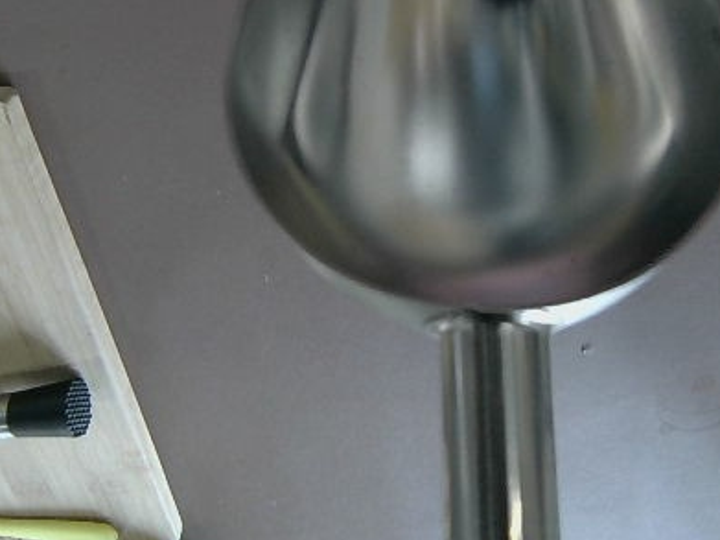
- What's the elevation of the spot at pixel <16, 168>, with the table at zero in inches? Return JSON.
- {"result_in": 0.6}
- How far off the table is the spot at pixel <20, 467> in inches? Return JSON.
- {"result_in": 0.6}
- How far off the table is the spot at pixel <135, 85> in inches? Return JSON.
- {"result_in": 0.0}
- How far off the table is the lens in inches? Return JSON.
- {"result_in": 14.6}
